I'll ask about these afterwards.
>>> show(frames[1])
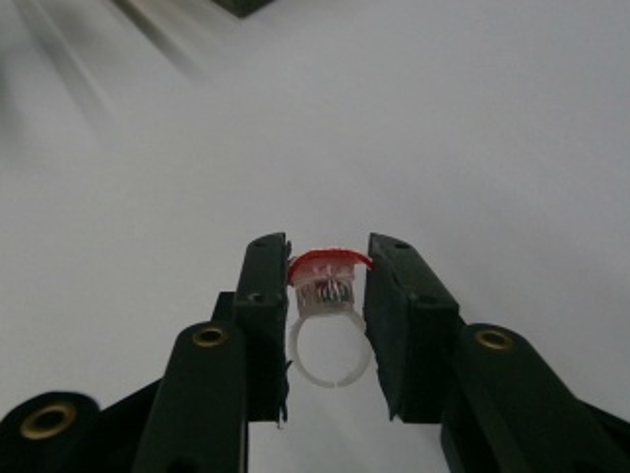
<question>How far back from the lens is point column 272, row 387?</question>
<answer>7.5 centimeters.</answer>
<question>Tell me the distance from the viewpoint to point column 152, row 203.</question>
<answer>21.9 centimeters.</answer>
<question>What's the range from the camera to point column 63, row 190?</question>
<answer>23.4 centimeters.</answer>
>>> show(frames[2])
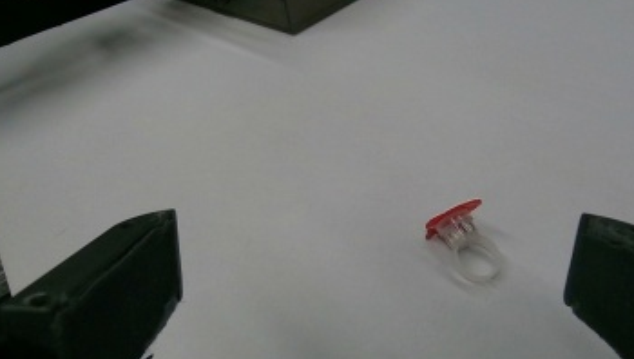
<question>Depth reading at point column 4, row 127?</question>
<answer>34.0 centimeters.</answer>
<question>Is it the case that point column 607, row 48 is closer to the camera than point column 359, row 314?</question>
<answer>No.</answer>
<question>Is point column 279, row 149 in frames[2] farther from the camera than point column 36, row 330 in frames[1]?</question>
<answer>Yes.</answer>
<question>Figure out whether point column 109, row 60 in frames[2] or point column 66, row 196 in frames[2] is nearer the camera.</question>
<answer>Point column 66, row 196 in frames[2].</answer>
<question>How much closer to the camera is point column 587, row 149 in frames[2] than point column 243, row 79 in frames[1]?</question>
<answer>6.5 centimeters.</answer>
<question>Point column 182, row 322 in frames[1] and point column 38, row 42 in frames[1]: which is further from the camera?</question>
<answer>Point column 38, row 42 in frames[1].</answer>
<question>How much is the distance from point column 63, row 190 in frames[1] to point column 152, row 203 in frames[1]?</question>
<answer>6.1 centimeters.</answer>
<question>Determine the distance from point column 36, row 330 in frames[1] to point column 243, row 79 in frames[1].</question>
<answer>17.9 centimeters.</answer>
